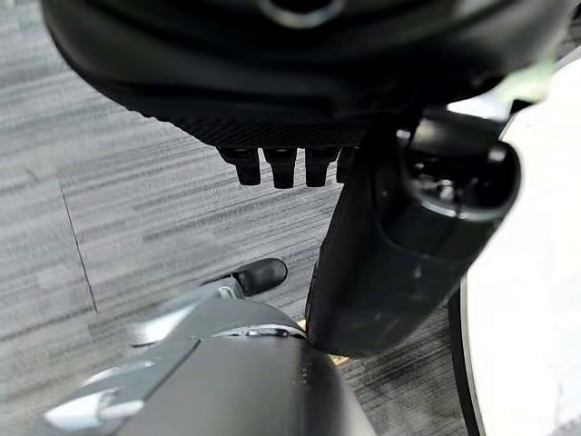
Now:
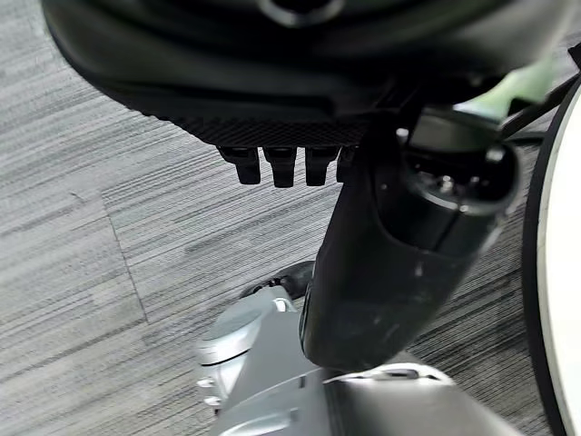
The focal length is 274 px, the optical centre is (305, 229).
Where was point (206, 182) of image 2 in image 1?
[172, 170]
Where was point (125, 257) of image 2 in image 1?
[78, 241]
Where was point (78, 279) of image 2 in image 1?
[24, 261]
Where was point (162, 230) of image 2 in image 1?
[119, 216]
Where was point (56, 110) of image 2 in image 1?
[18, 82]
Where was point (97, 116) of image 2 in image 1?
[61, 93]
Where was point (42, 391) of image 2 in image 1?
out of view
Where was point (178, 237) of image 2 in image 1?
[136, 225]
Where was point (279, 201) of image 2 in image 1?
[245, 196]
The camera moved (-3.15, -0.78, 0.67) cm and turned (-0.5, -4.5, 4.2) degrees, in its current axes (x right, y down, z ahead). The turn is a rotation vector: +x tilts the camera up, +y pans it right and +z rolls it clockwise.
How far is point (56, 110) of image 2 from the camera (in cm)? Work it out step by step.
Same point in image 1: (18, 82)
Lens distortion: too large to triangulate
Depth by eye ≈ 63.0 cm
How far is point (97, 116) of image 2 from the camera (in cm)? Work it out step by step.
Same point in image 1: (61, 93)
Lens distortion: small
With the camera's turn undone = (61, 93) rotated by (0.5, 4.5, -4.2) degrees = (88, 115)
Parallax in x = 88 − 97 = -9 px, too small to triangulate
Depth by eye ≈ 63.5 cm
